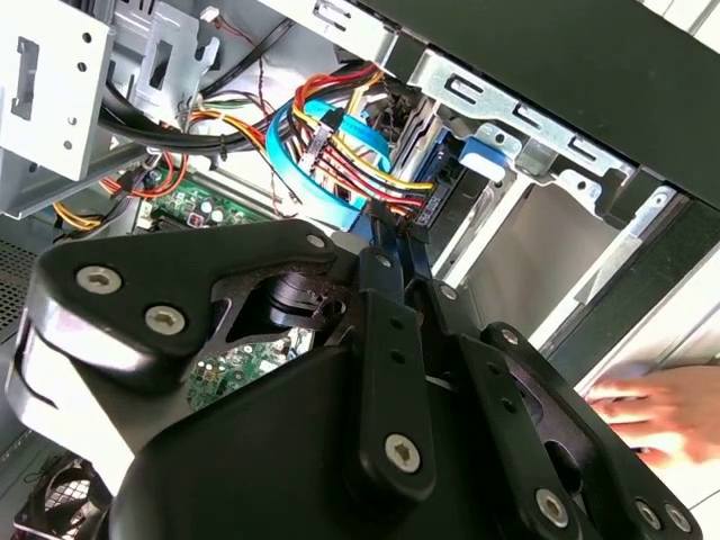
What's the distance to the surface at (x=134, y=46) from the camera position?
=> The camera sees the surface at (x=134, y=46) at a depth of 294mm.
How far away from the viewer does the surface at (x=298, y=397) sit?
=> The surface at (x=298, y=397) lies at roughly 75mm from the camera.
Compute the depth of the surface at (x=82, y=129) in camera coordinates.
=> The depth of the surface at (x=82, y=129) is 166mm.
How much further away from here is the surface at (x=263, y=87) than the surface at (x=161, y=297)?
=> The depth gap between the surface at (x=161, y=297) and the farther surface at (x=263, y=87) is 233mm.
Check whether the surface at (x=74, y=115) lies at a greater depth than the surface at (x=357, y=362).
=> yes
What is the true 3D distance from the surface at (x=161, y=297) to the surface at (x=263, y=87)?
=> The distance from the surface at (x=161, y=297) to the surface at (x=263, y=87) is 269mm.
